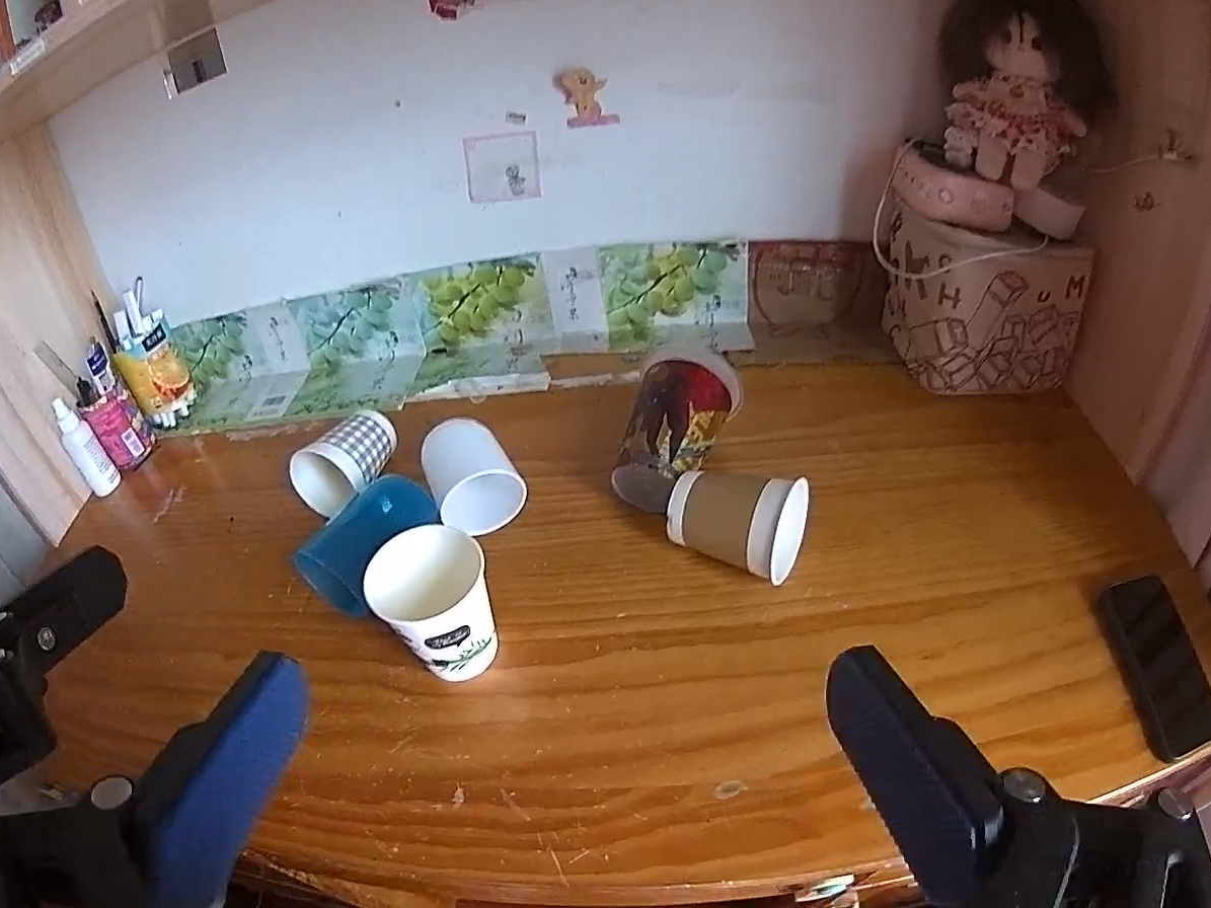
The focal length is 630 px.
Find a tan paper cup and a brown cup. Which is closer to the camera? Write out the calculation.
Tan paper cup: at (749, 523), depth ≈ 38.4 cm
Brown cup: at (687, 394), depth ≈ 46.6 cm
Comparison: 38.4 < 46.6
Answer: tan paper cup
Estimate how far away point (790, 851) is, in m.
0.278
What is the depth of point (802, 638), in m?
0.378
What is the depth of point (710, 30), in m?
0.456
